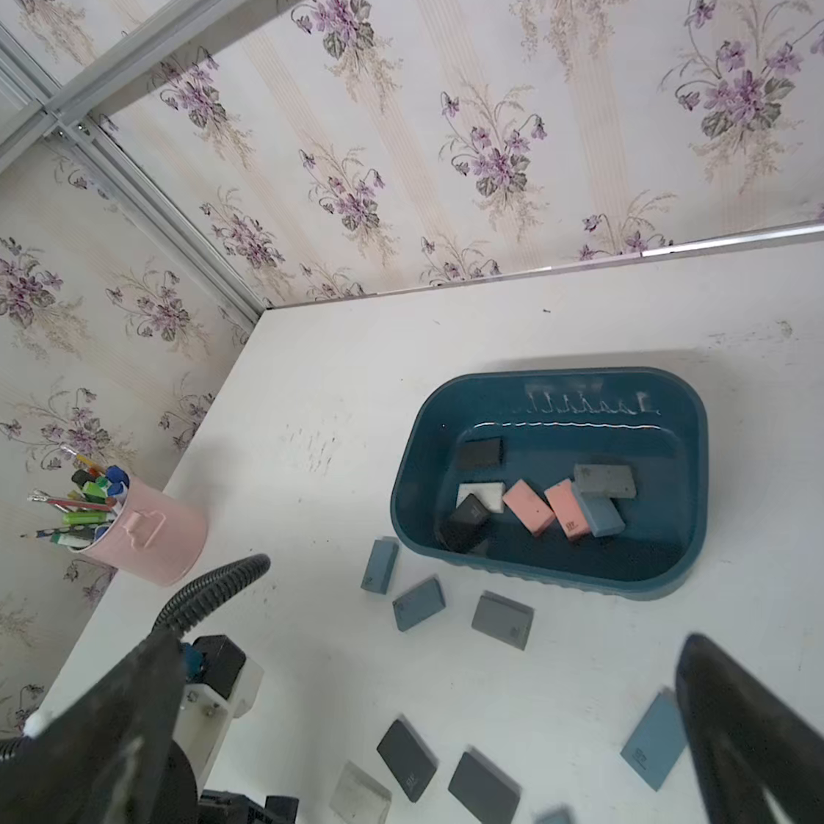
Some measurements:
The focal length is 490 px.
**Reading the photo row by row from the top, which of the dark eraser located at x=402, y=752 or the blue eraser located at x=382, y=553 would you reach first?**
The blue eraser

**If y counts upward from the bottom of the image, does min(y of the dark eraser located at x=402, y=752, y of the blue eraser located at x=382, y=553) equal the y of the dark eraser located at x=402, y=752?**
Yes

